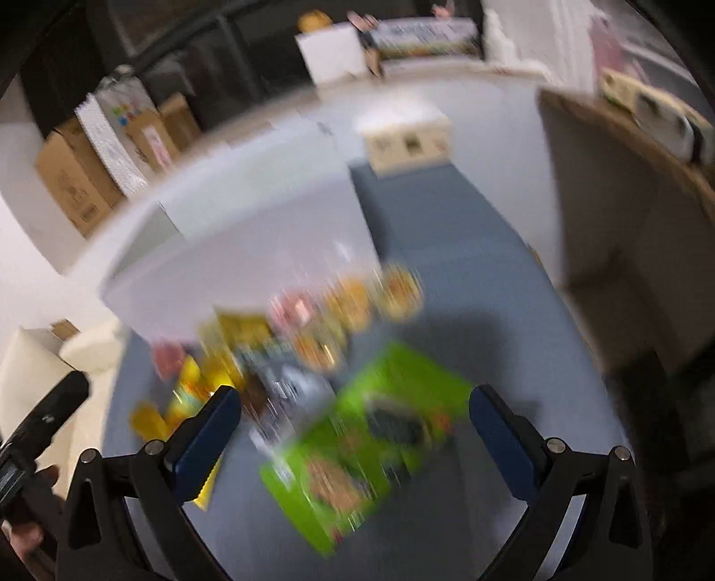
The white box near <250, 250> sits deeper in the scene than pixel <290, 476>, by 0.04 meters.
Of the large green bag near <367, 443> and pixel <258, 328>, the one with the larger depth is pixel <258, 328>.
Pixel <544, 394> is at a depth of 0.16 meters.
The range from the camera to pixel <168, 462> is 0.06 meters.
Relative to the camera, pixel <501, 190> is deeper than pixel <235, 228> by 0.32 meters.
